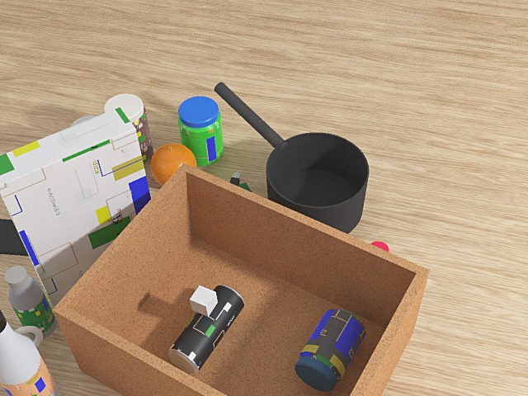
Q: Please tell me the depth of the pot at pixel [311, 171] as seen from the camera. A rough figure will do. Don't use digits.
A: one hundred thirty-one centimetres
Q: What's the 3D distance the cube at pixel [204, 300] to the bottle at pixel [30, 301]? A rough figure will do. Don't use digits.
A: twenty-five centimetres
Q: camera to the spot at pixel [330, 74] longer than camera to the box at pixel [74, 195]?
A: yes
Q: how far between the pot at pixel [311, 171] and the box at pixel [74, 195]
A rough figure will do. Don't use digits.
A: forty-seven centimetres
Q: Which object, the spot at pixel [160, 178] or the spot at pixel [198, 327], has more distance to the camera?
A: the spot at pixel [160, 178]
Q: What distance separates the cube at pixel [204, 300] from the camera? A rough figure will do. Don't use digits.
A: one hundred four centimetres
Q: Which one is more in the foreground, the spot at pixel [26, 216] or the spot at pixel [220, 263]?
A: the spot at pixel [26, 216]
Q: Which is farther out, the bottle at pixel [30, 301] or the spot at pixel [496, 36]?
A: the spot at pixel [496, 36]
